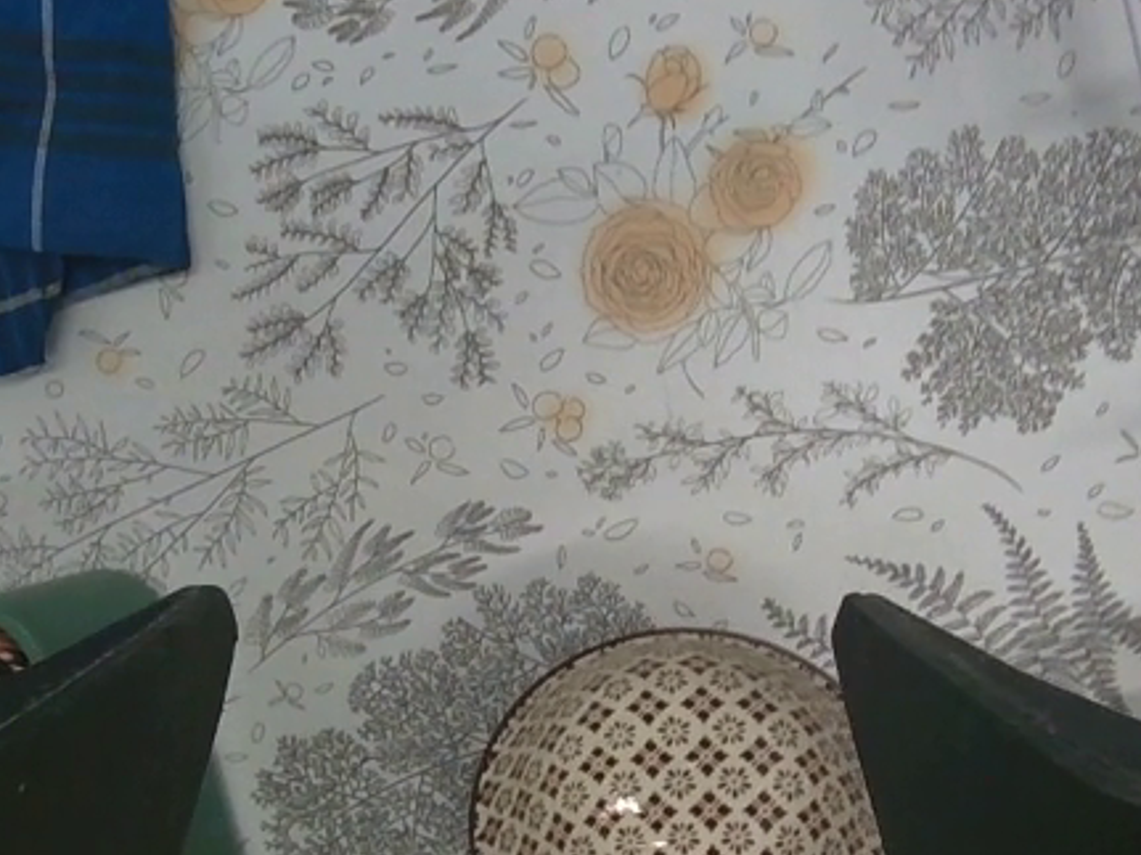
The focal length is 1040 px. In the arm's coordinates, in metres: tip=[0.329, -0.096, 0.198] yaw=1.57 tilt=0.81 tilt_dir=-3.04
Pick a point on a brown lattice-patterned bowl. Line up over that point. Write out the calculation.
Brown lattice-patterned bowl: pixel (684, 829)
Where the gripper would land: (599, 503)
Error right in the image ≈ 0.026 m
Error up in the image ≈ -0.083 m
Image right, in the arm's axes = (cos(yaw), sin(yaw)) = (cos(1.57), sin(1.57)) = (0.001, 1.000)
Image up, in the arm's axes = (-sin(yaw), cos(yaw)) = (-1.000, 0.001)
Move = error right × image right + error up × image up = 0.026 × (0.001, 1.000) + (-0.083) × (-1.000, 0.001) = (0.083, 0.026) m
Target = tip + move = (0.329, -0.096) + (0.083, 0.026) = (0.412, -0.070) m
Length of the move = √(0.083² + 0.026²) = 0.087 m
Lined up before the move (within 0.02 m)? 0.087 ≥ 0.02, so no
